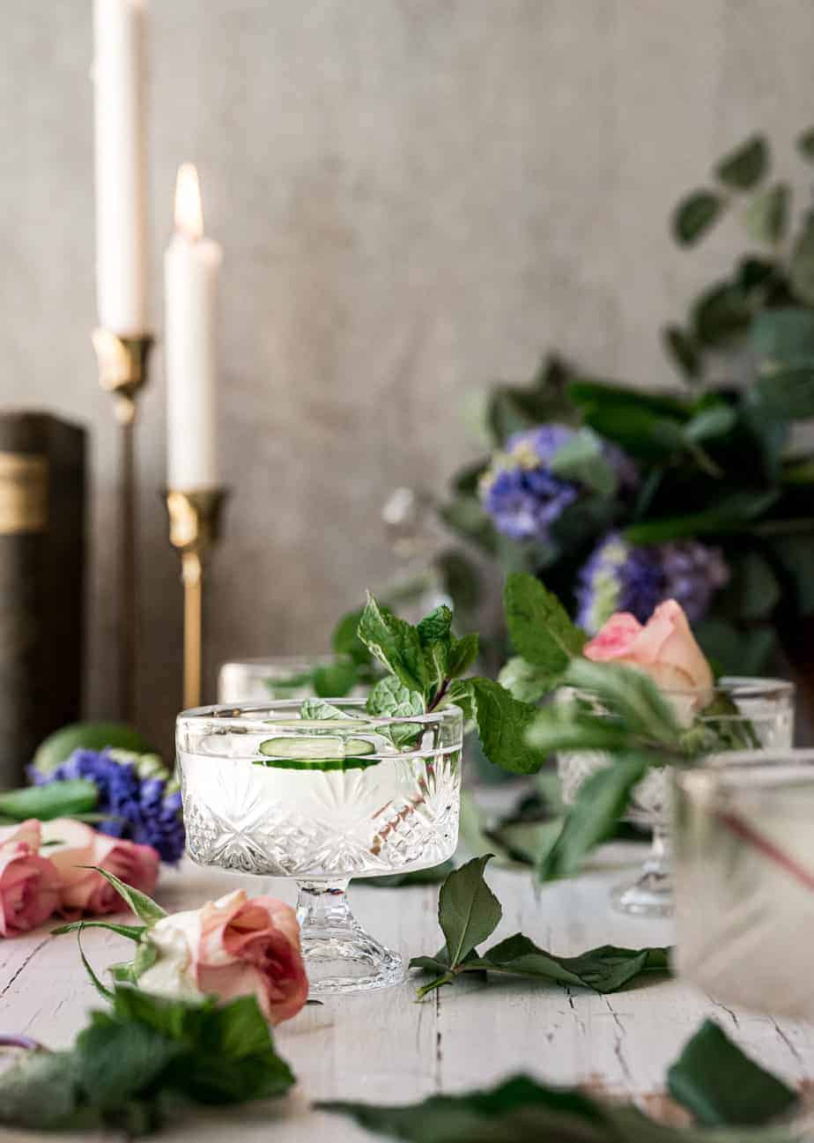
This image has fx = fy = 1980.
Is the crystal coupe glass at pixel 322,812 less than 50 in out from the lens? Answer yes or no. Yes.
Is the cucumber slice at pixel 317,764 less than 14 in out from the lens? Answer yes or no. No.
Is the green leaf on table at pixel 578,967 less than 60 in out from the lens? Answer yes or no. Yes.
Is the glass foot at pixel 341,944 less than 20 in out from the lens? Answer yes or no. No.
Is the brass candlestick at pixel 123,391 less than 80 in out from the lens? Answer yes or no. Yes.
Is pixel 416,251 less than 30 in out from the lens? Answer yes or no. No.
